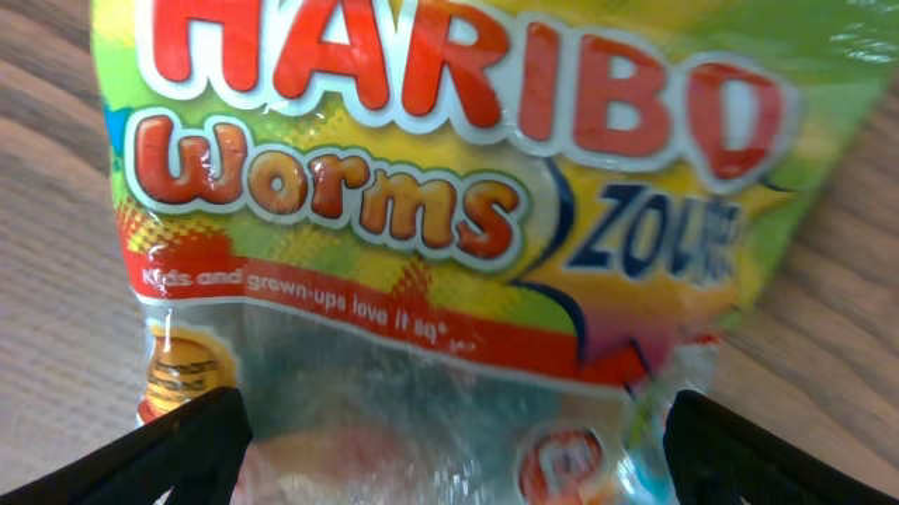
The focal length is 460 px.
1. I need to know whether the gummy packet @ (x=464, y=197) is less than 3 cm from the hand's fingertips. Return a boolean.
false
